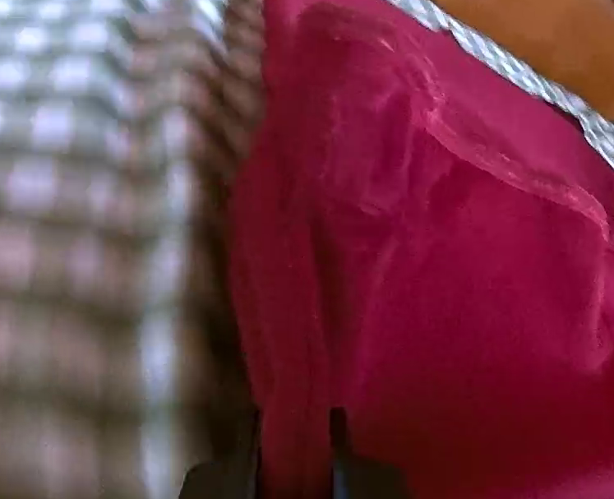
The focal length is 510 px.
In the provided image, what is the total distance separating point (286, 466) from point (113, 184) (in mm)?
117

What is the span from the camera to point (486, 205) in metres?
0.208

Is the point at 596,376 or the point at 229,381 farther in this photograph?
the point at 596,376

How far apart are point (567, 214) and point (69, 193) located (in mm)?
219

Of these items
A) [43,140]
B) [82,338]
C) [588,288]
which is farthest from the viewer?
[588,288]

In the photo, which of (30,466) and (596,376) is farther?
(596,376)

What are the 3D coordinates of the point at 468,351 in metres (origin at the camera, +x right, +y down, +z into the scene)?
(0.056, 0.034, 0.167)

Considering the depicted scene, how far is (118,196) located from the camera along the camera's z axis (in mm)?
168

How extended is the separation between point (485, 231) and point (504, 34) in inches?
19.83

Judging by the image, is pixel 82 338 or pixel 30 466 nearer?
pixel 30 466

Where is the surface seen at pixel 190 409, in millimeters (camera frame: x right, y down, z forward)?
(-31, 42, 128)

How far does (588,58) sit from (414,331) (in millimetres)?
639

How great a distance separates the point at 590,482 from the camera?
0.150m

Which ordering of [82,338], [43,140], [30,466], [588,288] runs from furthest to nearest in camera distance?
[588,288] → [43,140] → [82,338] → [30,466]

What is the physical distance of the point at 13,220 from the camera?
141 mm

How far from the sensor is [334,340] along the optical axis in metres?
0.140

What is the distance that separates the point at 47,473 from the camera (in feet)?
0.349

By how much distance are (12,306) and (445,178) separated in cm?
16.8

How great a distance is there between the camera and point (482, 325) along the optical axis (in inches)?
6.90

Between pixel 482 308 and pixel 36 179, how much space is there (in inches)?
6.48

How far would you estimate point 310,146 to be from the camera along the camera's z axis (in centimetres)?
16.8

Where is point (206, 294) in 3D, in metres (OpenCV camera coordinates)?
(-0.031, 0.014, 0.154)

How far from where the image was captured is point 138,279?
148mm
